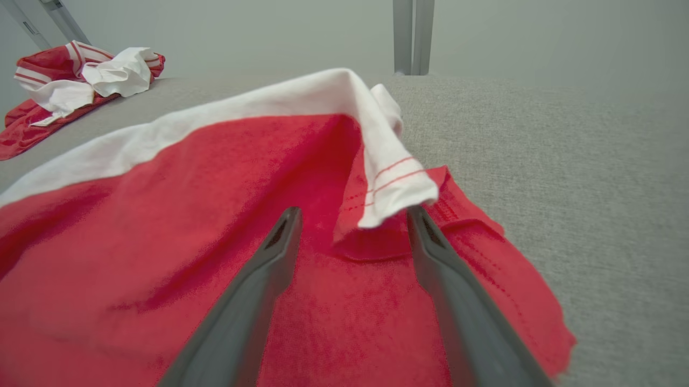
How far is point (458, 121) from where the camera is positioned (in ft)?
0.699

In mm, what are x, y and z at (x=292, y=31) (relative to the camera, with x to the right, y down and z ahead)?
(-121, -373, 607)

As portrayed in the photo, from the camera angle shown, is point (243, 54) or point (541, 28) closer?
point (541, 28)

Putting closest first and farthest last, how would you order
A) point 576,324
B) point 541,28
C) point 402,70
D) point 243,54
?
point 576,324 < point 541,28 < point 402,70 < point 243,54

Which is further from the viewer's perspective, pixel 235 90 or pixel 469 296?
pixel 235 90

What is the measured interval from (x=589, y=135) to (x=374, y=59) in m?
0.497

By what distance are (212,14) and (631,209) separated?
822mm

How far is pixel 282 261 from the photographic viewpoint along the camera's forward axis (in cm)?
8.4

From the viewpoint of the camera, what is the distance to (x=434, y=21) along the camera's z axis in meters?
0.499

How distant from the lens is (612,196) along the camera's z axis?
5.72 inches

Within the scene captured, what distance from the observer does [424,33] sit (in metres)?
0.521

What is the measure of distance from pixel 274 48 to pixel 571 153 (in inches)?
26.20

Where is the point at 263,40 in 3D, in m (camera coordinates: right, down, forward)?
(-0.199, -0.375, 0.644)

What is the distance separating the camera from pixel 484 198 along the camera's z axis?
0.155 meters

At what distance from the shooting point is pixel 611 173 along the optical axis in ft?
0.514

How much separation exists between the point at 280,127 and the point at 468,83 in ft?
0.800

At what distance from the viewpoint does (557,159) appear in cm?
17.0
